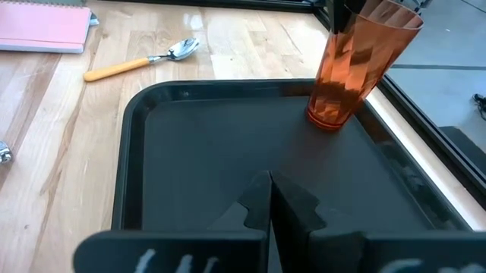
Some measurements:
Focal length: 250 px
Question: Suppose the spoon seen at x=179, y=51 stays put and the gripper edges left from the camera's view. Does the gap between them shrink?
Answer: yes

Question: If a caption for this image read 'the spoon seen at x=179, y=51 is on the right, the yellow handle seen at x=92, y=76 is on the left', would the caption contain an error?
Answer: no

